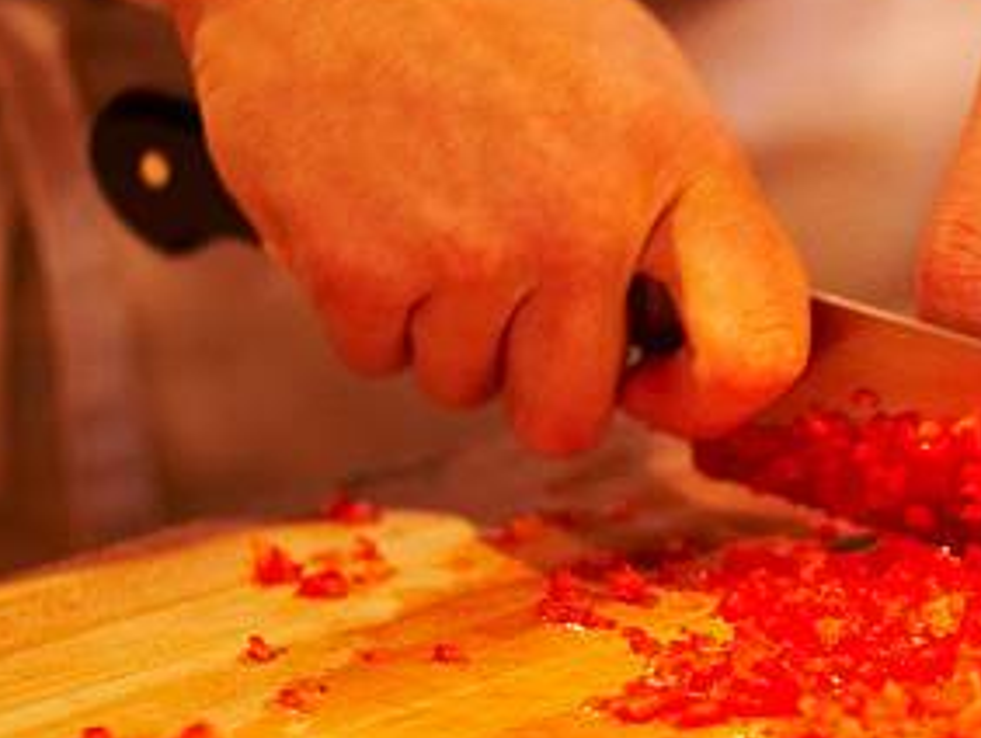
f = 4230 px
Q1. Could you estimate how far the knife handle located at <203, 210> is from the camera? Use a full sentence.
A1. Seen from the camera, the knife handle located at <203, 210> lies at a depth of 84.3 centimetres.

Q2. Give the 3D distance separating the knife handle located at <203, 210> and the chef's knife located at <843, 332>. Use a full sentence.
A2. A straight line from the knife handle located at <203, 210> to the chef's knife located at <843, 332> would be 13.6 centimetres long.

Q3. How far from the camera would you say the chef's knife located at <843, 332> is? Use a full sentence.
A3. In camera coordinates, the chef's knife located at <843, 332> has a depth of 80.5 centimetres.

